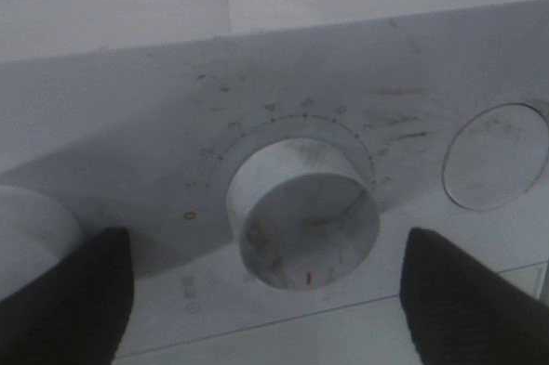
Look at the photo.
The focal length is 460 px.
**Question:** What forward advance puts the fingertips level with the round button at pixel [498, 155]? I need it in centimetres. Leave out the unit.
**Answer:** 2.6

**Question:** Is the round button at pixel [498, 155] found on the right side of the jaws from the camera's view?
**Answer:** yes

